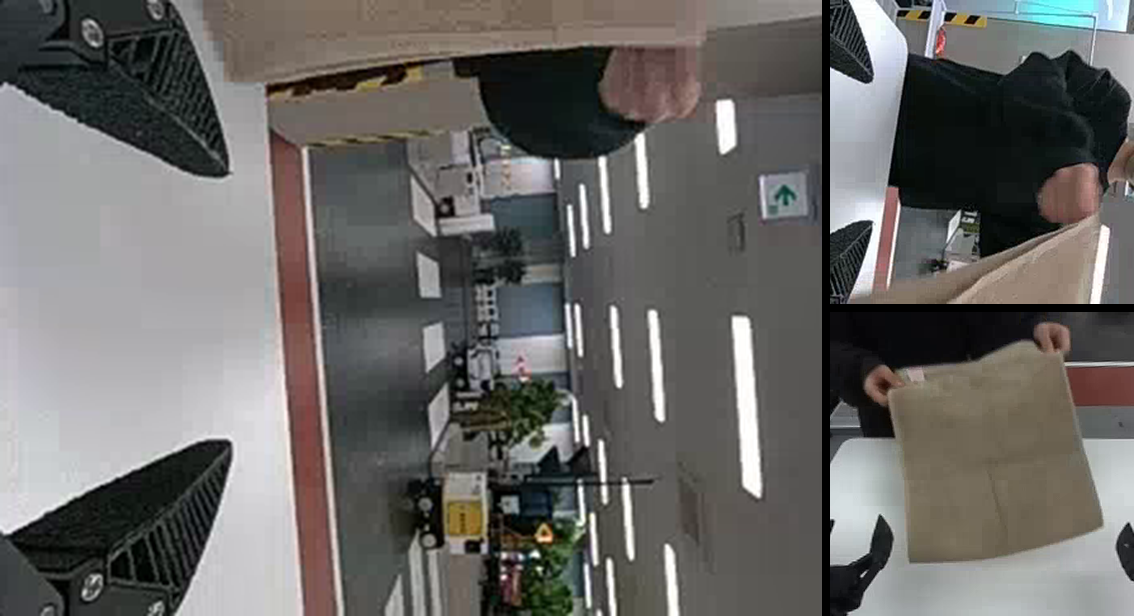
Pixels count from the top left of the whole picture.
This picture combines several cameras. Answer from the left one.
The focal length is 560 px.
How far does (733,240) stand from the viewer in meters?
3.764

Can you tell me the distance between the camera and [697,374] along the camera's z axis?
16.002ft

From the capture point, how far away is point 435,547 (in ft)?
18.171

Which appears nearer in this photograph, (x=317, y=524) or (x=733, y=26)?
(x=733, y=26)

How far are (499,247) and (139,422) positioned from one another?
10.069 metres

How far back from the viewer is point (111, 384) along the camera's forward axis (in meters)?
0.392

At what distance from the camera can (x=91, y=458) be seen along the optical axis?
36.8 cm

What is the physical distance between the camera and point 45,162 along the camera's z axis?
0.349 meters

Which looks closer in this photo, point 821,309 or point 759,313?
point 821,309

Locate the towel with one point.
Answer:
(448,29)

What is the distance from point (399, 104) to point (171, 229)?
2.201 metres

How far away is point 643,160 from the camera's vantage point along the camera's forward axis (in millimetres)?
6147

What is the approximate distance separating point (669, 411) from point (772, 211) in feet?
11.906

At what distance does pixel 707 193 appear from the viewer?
4313 mm

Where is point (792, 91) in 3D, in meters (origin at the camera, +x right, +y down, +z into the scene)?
(1.808, -1.031, 2.503)

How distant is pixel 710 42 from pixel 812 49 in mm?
477

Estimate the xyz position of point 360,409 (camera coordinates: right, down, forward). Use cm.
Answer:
(-34.7, 71.5, 397.5)

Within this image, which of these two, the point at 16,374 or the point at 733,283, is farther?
the point at 733,283
